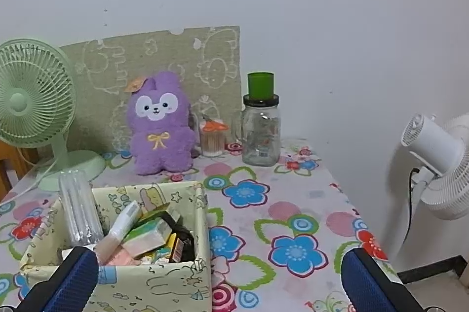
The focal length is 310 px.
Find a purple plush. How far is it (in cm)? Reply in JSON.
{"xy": [162, 141], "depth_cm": 59.9}
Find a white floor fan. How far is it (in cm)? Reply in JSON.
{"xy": [461, 155], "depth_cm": 56.1}
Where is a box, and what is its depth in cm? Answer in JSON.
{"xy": [156, 293], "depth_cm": 26.7}
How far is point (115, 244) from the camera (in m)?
0.324
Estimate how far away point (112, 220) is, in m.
0.396
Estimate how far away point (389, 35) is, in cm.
63.8
